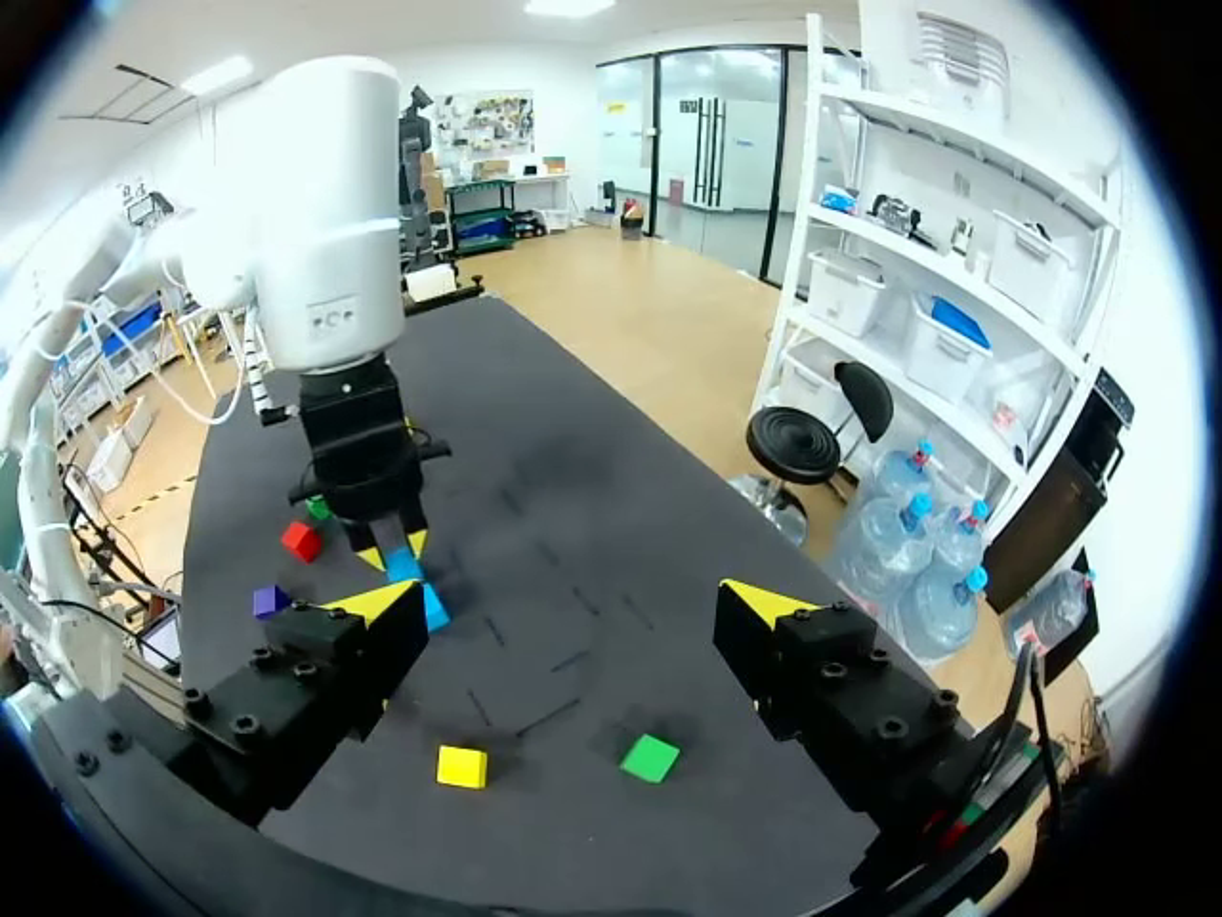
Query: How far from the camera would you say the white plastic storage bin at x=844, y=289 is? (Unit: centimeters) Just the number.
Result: 107.0
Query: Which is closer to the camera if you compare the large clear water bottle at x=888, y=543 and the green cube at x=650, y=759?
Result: green cube
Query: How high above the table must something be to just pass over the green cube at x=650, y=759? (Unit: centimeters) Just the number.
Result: 2.2
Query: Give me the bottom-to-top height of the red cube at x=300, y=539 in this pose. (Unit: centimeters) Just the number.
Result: 3.0
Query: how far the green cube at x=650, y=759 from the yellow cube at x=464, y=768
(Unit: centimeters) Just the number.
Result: 13.3
